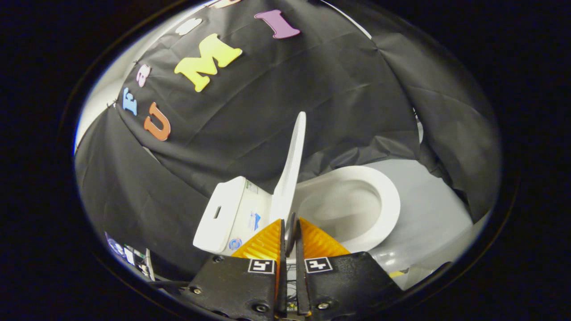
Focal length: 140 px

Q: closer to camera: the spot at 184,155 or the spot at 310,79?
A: The spot at 310,79
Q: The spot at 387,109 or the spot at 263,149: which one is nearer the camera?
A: The spot at 387,109
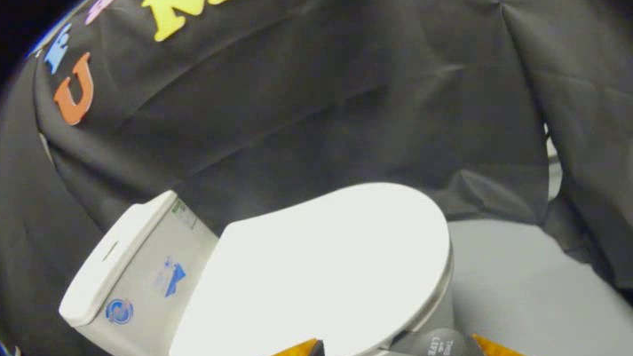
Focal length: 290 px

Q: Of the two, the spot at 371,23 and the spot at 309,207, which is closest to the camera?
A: The spot at 309,207
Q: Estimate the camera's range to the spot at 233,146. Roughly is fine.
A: Approximately 1051 millimeters
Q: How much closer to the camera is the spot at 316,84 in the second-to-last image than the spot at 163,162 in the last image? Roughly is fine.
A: 402 millimeters
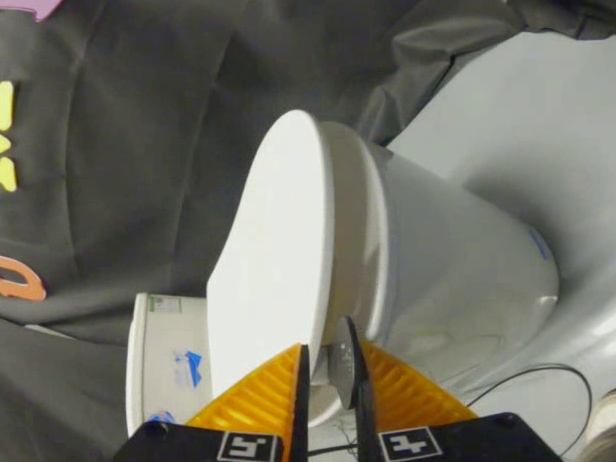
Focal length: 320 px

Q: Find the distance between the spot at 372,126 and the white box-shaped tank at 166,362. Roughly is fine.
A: Approximately 904 millimeters
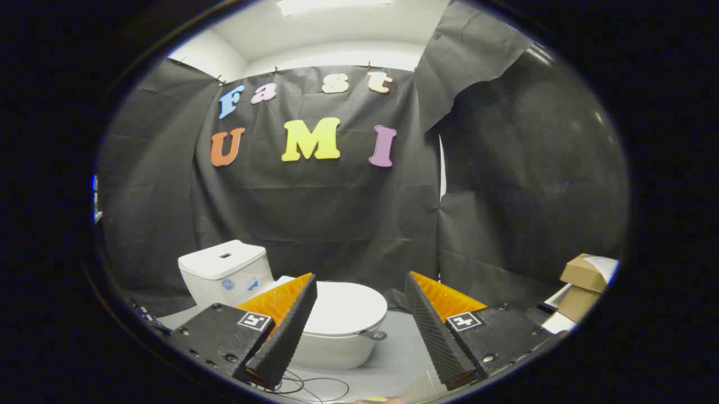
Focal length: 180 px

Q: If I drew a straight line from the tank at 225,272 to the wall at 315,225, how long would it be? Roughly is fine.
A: Approximately 782 millimeters
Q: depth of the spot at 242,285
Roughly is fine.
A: Approximately 449 millimeters
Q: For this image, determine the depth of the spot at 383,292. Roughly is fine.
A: Approximately 1189 millimeters
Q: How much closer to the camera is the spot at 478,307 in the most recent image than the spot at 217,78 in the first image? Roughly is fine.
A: 549 millimeters
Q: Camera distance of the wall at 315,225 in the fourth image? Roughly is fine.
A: Approximately 1157 millimeters
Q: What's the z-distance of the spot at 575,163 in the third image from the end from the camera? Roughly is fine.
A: Approximately 482 millimeters
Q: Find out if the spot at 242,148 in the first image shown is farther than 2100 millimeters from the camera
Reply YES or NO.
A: NO
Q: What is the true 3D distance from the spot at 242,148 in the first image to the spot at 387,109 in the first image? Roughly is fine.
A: Approximately 1074 millimeters
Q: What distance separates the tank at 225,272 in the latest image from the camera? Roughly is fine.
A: Approximately 386 millimeters
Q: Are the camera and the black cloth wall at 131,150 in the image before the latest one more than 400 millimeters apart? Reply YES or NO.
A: YES
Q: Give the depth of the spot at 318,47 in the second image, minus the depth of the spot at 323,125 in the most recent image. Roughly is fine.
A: -240 millimeters
